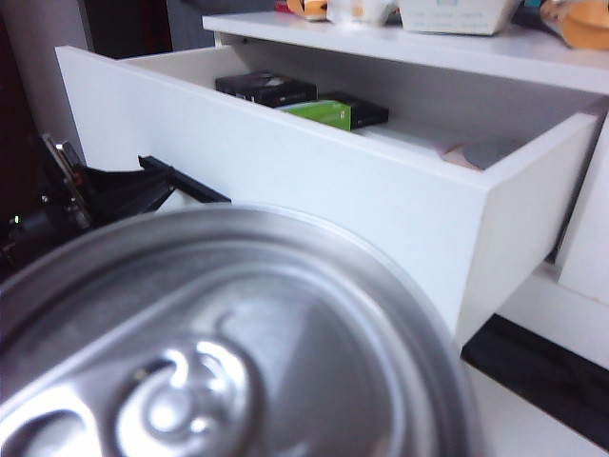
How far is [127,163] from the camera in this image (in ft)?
1.73

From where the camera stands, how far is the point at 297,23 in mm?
643

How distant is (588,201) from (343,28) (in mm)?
374

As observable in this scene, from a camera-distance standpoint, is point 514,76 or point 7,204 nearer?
point 514,76

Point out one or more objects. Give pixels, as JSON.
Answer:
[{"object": "can", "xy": [220, 362]}]

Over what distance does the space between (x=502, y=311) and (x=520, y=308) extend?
0.02 m

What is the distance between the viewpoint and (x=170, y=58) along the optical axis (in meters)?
0.65

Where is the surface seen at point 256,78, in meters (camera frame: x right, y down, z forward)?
(-0.084, -0.232, 0.678)

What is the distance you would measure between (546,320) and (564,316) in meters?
0.02

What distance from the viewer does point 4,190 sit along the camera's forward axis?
1.97m

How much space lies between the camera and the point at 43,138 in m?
0.32

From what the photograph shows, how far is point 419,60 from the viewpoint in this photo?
470 millimetres

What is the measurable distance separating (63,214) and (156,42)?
1783 mm

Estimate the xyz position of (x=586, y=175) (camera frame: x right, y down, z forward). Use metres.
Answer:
(0.252, -0.047, 0.396)

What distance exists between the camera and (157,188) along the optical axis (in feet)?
1.30

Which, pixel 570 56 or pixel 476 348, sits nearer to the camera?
pixel 570 56

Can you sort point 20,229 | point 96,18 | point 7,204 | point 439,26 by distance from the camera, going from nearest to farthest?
point 20,229 → point 439,26 → point 96,18 → point 7,204

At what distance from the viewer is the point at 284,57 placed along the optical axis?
2.432 feet
